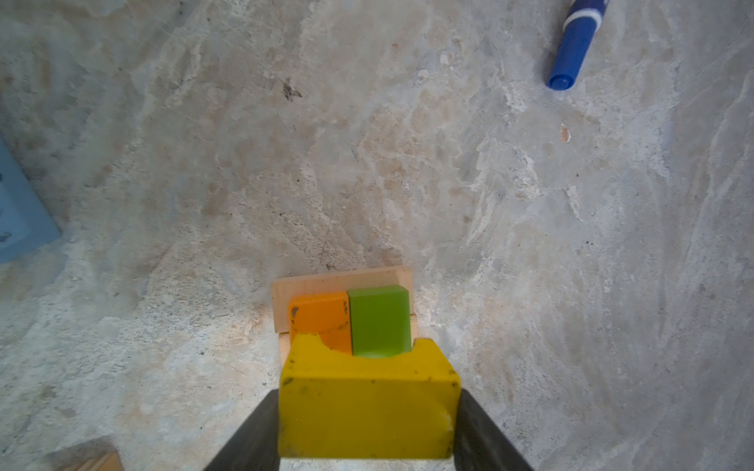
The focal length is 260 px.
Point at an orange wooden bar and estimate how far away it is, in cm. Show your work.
Location: (320, 322)
Edges: (289, 325), (349, 321)
Size in the image = √((349 − 289)² + (325 − 321)²) = 60 px
Real size ≈ 2.8 cm
Depth = focal length × real size ÷ size in the image = 260 × 2.8 ÷ 60 = 12.1 cm
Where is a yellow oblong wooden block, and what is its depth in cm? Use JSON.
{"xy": [367, 403], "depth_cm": 8.2}
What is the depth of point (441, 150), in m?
0.16
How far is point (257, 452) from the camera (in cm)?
6.7
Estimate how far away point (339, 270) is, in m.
0.15
